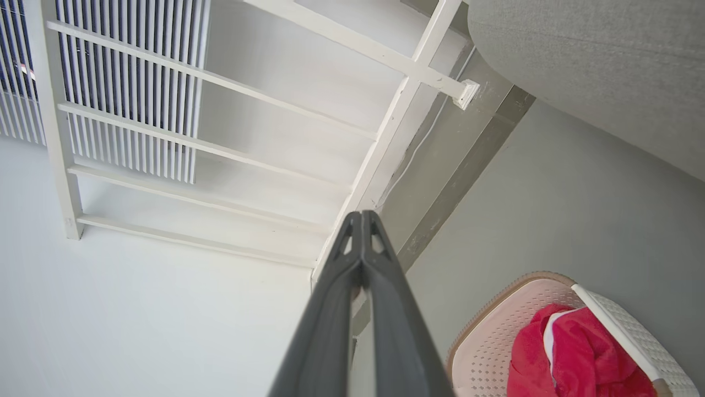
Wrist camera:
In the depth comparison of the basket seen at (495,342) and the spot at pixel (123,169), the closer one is the basket seen at (495,342).
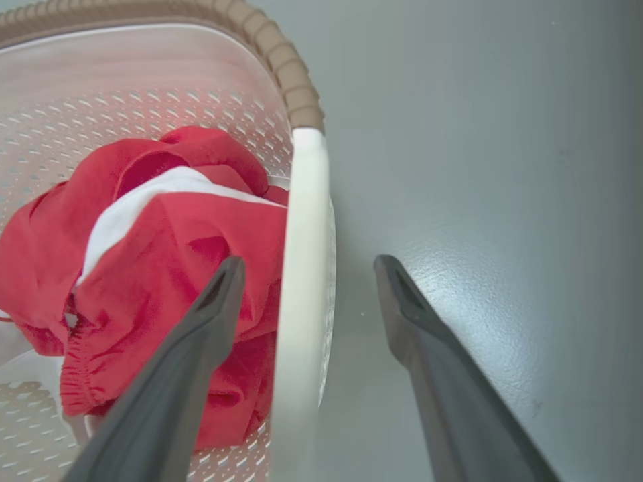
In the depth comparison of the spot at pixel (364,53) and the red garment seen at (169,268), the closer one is the red garment seen at (169,268).
